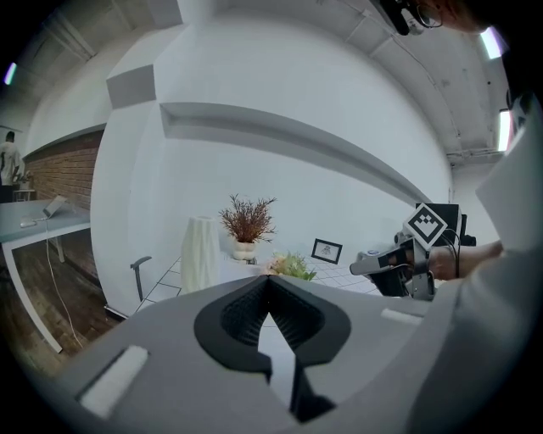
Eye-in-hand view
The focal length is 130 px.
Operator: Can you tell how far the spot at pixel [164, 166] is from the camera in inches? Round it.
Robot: approximately 24 inches
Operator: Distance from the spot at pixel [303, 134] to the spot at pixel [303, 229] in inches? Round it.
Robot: approximately 24 inches
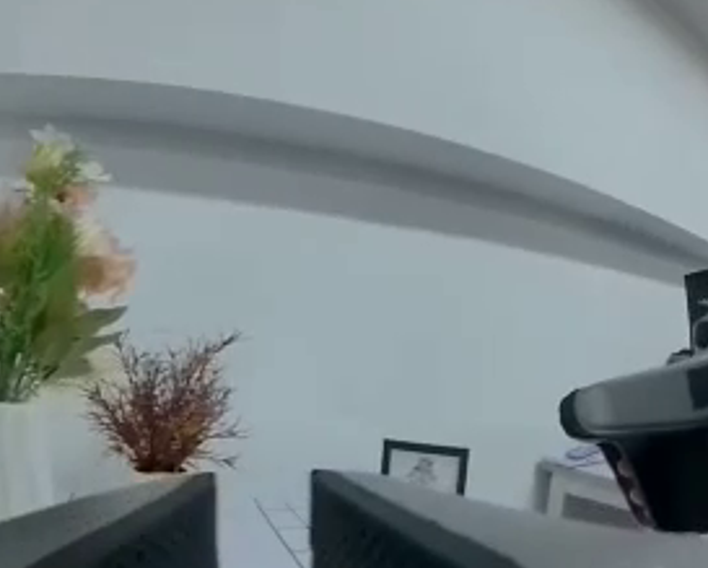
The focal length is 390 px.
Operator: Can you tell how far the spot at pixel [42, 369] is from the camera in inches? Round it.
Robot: approximately 7 inches
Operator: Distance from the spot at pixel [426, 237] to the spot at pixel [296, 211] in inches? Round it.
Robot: approximately 13 inches
